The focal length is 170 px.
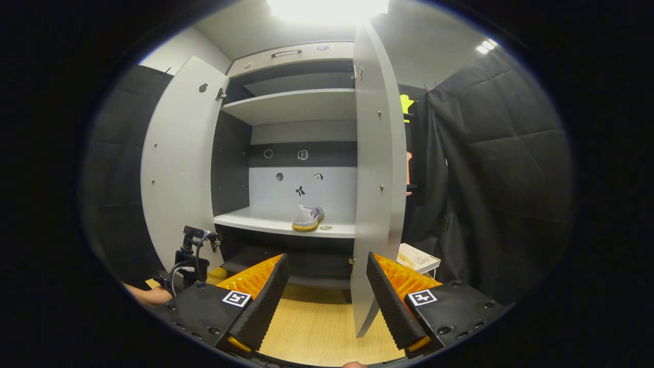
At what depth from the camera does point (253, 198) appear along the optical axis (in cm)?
72.4

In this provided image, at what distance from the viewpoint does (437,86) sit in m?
0.75

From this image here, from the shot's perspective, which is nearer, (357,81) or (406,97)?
(357,81)

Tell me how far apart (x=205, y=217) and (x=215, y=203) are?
8.2 cm

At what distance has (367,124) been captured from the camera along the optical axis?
0.859 ft

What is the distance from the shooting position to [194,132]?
0.34 metres

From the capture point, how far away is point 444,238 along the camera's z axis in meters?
0.83

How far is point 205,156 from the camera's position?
41.3cm

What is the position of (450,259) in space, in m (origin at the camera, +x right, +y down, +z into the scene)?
(0.742, 0.495, 0.695)

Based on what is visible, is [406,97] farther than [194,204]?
Yes

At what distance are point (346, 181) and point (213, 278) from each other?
29.40 inches

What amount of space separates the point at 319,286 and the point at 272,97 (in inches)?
26.49

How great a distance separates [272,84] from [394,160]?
683mm

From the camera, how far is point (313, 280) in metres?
0.42

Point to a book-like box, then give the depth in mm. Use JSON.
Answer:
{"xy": [418, 257], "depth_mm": 579}

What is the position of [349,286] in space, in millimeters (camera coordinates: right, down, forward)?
(59, 321, 390)

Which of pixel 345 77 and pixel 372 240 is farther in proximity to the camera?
pixel 345 77

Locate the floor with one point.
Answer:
(317,327)

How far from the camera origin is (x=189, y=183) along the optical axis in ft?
1.16
